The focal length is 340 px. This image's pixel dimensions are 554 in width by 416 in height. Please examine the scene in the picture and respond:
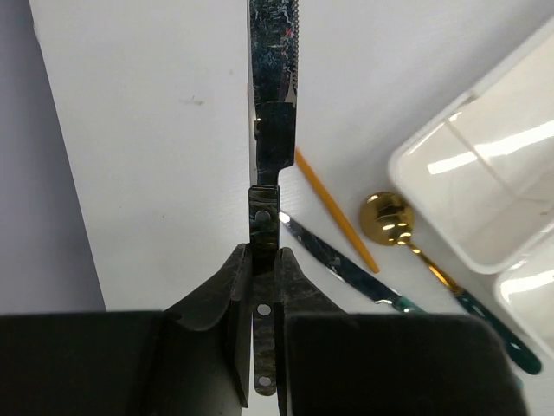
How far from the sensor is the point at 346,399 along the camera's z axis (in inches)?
1.14

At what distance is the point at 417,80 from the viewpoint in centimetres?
26.3

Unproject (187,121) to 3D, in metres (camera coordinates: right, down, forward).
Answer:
(-0.078, -0.077, 0.286)

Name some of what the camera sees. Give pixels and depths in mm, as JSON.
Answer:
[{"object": "orange-handled knife", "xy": [333, 208], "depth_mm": 274}, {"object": "gold spoon", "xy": [387, 217], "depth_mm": 259}, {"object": "dark-handled silver knife", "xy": [275, 87], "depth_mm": 111}]

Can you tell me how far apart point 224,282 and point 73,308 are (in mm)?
271

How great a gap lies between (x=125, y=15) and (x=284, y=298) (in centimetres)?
30.7

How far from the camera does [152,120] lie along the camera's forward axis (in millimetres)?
290

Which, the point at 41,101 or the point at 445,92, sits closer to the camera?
the point at 445,92

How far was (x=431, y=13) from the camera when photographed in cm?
25.9

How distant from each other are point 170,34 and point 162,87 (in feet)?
0.148

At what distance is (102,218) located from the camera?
300mm

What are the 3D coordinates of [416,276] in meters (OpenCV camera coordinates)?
(0.111, 0.051, 0.271)

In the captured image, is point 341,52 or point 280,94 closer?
point 280,94

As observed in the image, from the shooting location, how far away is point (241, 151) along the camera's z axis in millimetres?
282

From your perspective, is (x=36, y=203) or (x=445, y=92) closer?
(x=445, y=92)

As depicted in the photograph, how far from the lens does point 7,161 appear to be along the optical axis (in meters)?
0.266

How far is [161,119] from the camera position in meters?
0.289

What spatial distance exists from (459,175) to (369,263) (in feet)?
0.319
